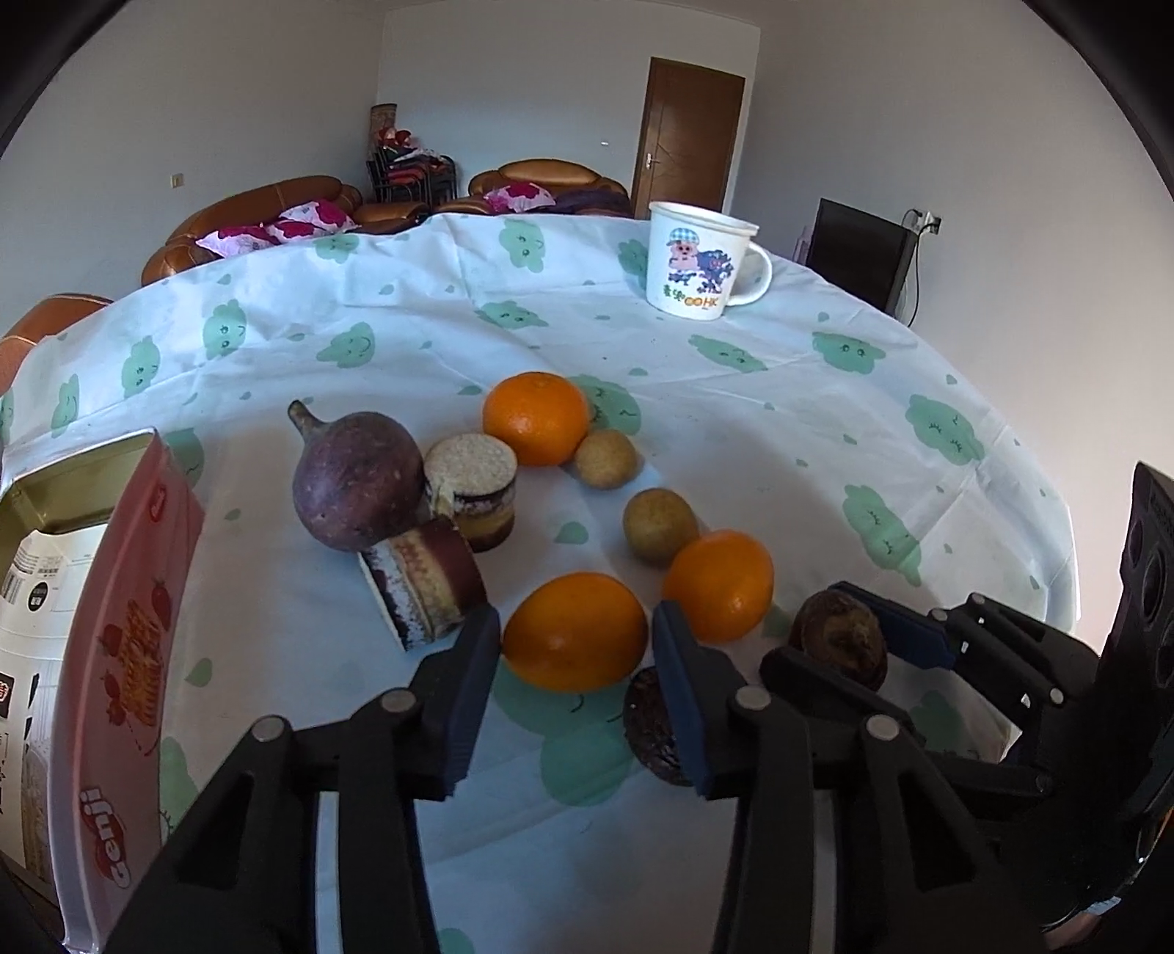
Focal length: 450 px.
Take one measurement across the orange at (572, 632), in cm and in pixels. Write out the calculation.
True size ≈ 3.2 cm
Edge pixels: (555, 579), (592, 690)
Size in the image = √((592 - 555)² + (690 - 579)²) = 117 px
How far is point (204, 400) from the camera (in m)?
0.217
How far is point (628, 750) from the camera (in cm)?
11.5
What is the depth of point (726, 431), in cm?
23.6
